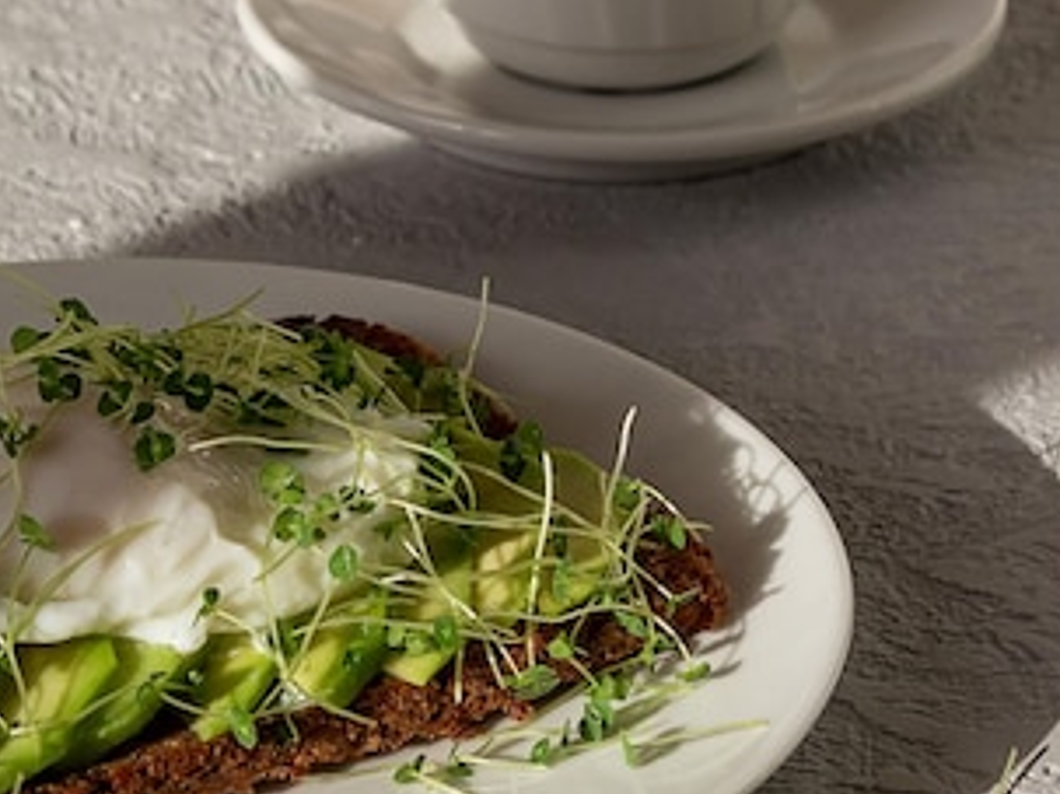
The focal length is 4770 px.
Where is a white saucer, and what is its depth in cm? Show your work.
Pixel: (582, 134)
Edge pixels: (246, 29), (974, 64)
Size in pixels = √((974 - 246)² + (64 - 29)²) = 729 px
True size ≈ 14.3 cm
Distance from the camera = focal length × true size / size in pixels = 4770 × 14.3 / 729 = 93.6 cm
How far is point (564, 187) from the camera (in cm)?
92.6
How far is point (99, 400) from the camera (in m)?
0.740
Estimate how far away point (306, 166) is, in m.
0.946
